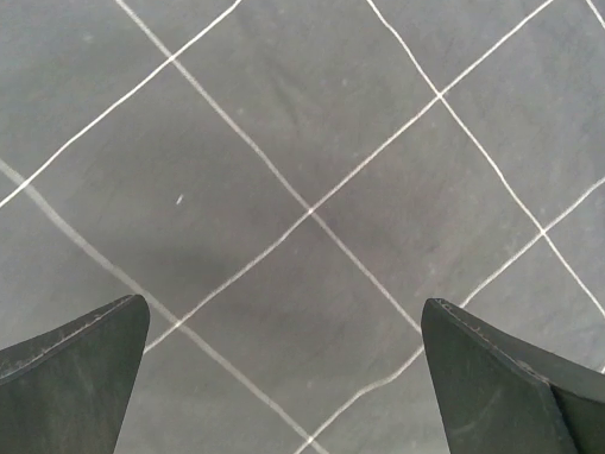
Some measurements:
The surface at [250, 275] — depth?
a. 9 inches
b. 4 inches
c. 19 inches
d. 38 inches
a.
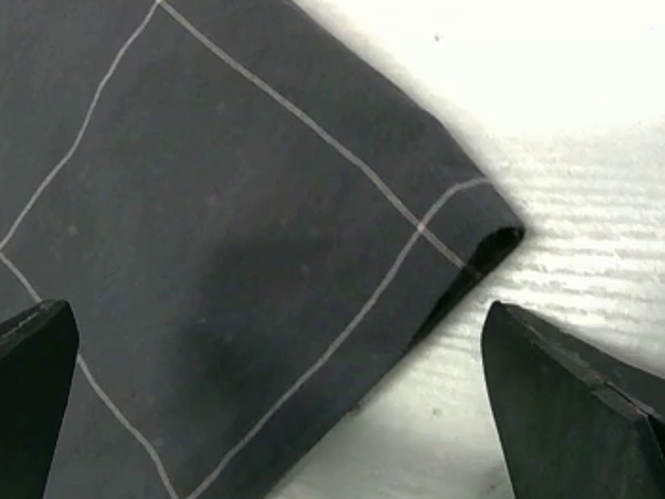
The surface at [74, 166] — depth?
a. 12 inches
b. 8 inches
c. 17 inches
b.
